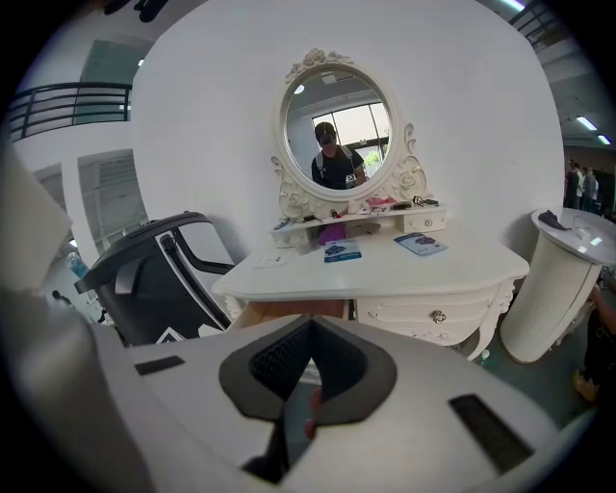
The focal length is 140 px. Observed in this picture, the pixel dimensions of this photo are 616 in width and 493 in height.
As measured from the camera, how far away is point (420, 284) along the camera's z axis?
0.860 feet

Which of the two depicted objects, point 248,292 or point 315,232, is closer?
point 248,292

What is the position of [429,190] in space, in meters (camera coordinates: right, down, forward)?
(0.485, -0.228, 0.478)

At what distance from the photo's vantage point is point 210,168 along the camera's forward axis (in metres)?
0.70

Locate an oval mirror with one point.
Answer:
(338, 135)

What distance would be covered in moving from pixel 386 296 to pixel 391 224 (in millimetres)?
381

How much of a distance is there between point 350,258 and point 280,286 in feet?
0.72

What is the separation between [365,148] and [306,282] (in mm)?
577

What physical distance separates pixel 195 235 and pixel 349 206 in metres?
0.69

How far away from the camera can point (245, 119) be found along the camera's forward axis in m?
0.55

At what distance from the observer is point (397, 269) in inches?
12.98

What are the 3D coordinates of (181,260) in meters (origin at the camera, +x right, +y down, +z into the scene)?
(-0.531, 0.059, 0.482)

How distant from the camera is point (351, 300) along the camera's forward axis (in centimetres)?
34.5

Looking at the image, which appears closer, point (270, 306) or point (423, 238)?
point (423, 238)

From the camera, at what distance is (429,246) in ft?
1.20

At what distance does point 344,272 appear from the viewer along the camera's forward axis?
374 millimetres

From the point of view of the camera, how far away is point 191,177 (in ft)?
2.43

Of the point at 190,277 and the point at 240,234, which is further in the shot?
the point at 240,234
